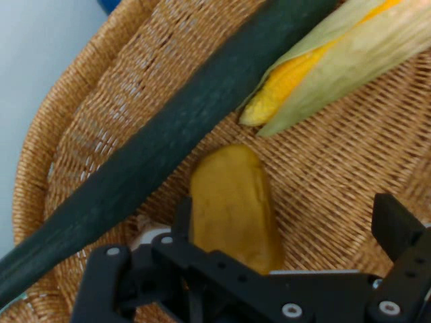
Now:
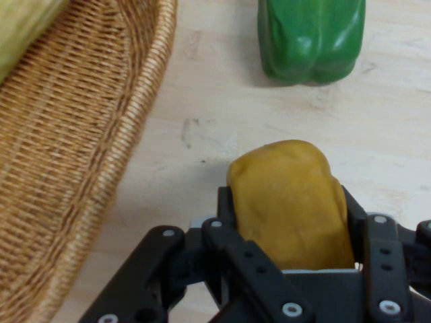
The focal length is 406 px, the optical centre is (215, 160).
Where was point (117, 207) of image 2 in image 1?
hidden
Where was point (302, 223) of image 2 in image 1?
out of view
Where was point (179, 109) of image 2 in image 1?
out of view
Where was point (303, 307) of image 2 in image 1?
on the gripper
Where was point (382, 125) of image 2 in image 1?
out of view
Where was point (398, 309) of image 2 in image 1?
on the gripper
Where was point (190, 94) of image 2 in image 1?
out of view
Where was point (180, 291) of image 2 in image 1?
on the gripper
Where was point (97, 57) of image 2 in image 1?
[404, 109]
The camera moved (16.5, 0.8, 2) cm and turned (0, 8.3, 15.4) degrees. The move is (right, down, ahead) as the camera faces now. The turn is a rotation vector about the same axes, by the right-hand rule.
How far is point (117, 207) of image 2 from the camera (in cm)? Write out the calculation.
Match in image 1: hidden, so can't triangulate
Depth by eye ~ 27.7 cm
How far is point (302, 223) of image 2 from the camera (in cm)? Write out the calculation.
Match in image 1: out of view, so can't triangulate
Depth by eye ~ 15.9 cm
